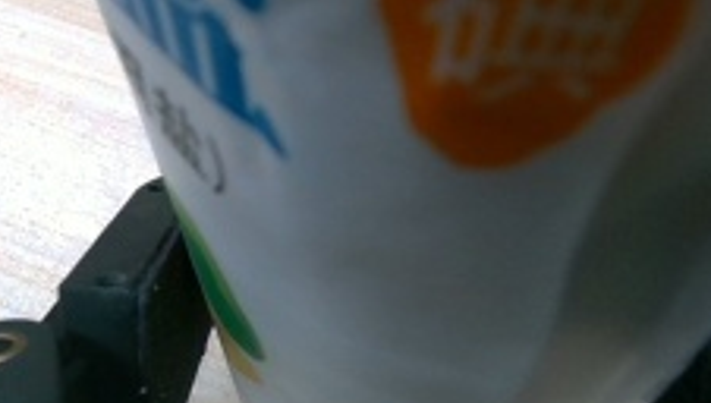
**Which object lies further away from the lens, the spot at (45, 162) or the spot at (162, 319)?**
the spot at (45, 162)

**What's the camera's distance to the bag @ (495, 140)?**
approx. 3.6 centimeters

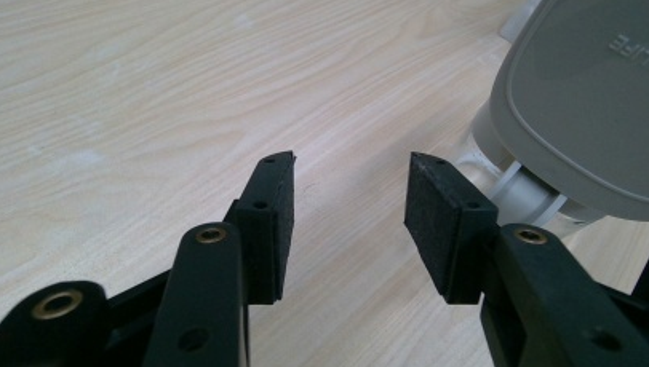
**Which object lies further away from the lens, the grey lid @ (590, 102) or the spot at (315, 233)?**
the spot at (315, 233)

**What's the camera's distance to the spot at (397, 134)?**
approx. 25.5 centimeters

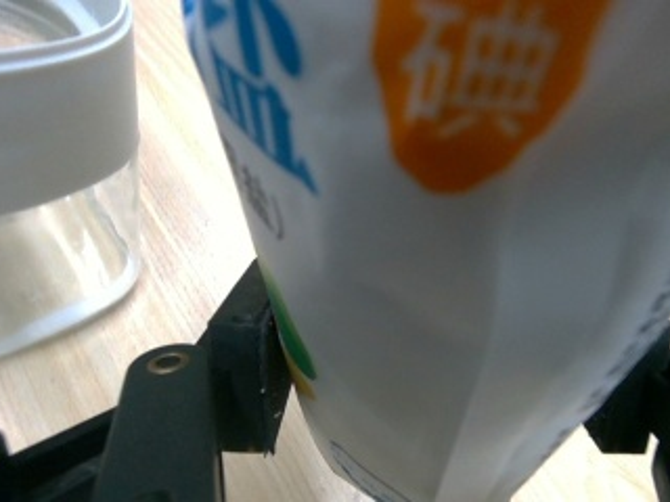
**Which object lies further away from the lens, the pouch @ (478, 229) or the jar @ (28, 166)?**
the jar

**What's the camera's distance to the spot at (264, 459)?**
approx. 15.3 centimeters

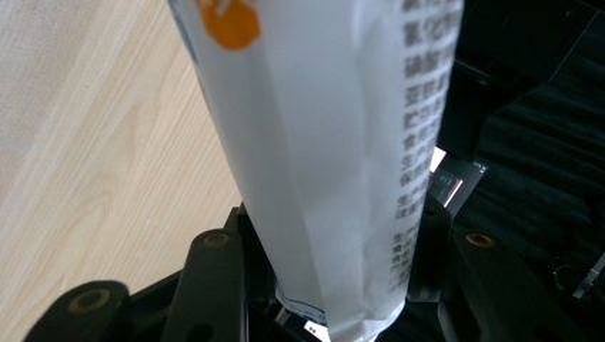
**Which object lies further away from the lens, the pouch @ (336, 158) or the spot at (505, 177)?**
the spot at (505, 177)

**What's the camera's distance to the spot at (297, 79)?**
approx. 4.5 centimeters

